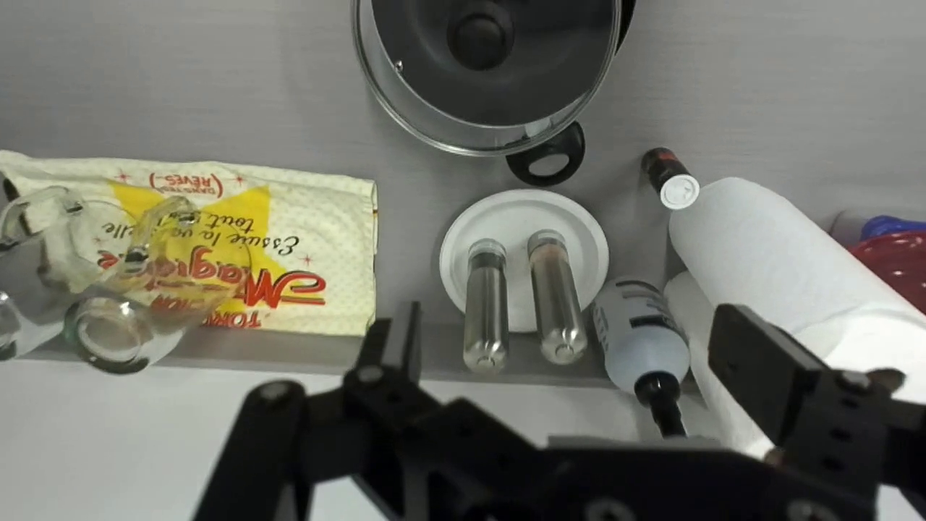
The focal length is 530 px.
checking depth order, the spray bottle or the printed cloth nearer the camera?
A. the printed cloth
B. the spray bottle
B. the spray bottle
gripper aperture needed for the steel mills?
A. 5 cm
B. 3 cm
A. 5 cm
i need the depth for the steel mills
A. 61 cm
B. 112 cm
A. 61 cm
